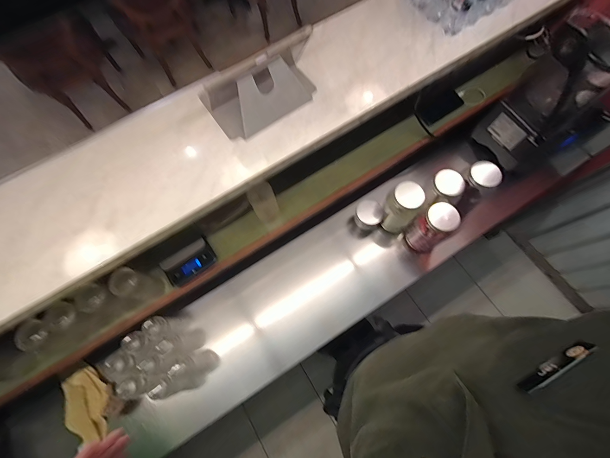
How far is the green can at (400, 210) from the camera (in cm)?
93.3
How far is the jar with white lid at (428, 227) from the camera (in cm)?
89.2
